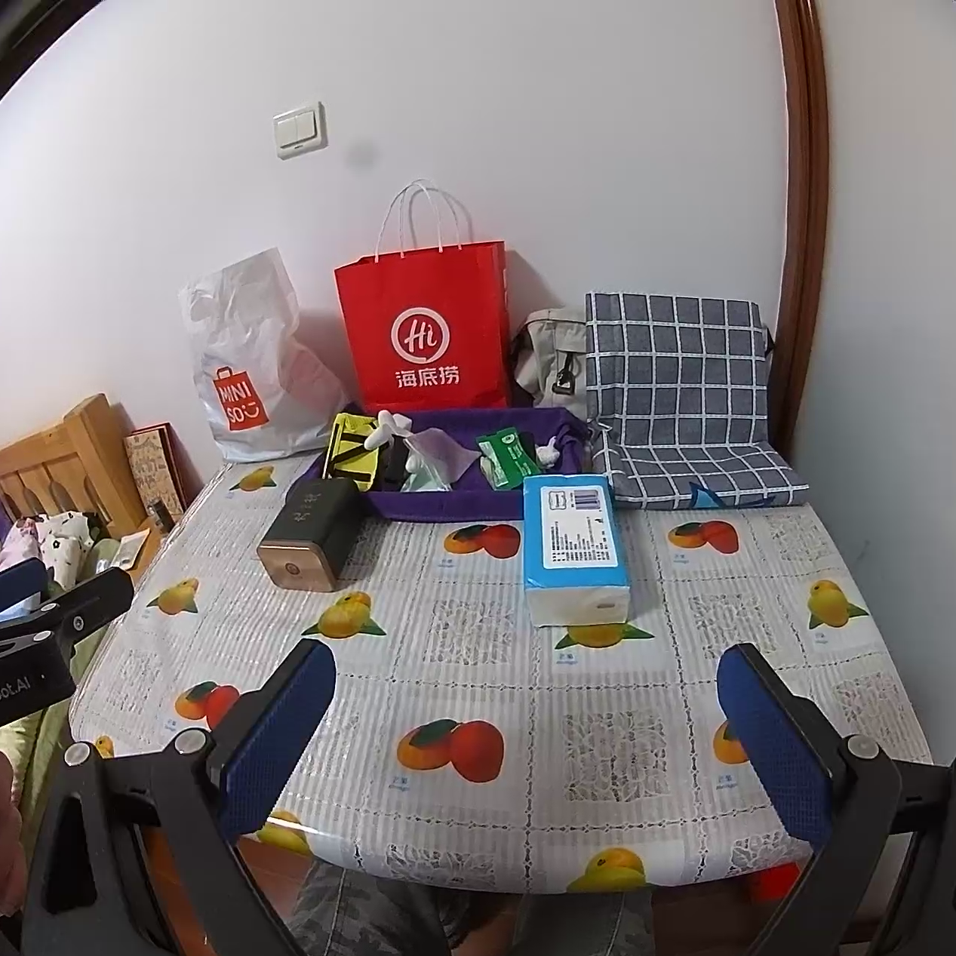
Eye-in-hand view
Input: Test: the blue tissue pack near [574, 570] width greater than 17 cm? (Y/N)
Output: N
Input: Find the real distance, not the image one, between the blue tissue pack near [574, 570] and the grey checked cushion near [674, 369]. Answer in cm.
Output: 35.0 cm
Input: Distance from camera: which is greater, the grey checked cushion near [674, 369] or the blue tissue pack near [574, 570]?
Output: the grey checked cushion
Input: If I'm looking through this camera, how far away is the green packet near [507, 465], in cm?
Output: 56.4 cm
